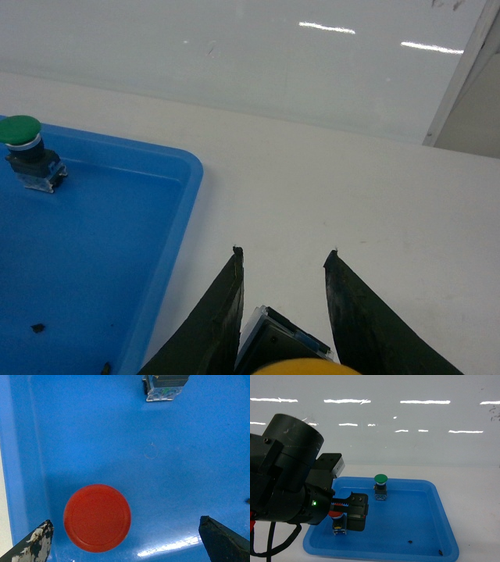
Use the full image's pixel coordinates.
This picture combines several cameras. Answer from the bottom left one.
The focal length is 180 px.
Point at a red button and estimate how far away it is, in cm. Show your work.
Position in the image: (97, 517)
Endpoints: (97, 484), (97, 552)
Apparent size = 552 − 484 = 68 px
Physical size ≈ 3.6 cm
Depth = focal length × physical size / apparent size = 180 × 3.6 / 68 = 9.5 cm
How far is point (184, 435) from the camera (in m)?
0.194
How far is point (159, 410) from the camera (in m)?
0.195
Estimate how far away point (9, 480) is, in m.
0.135
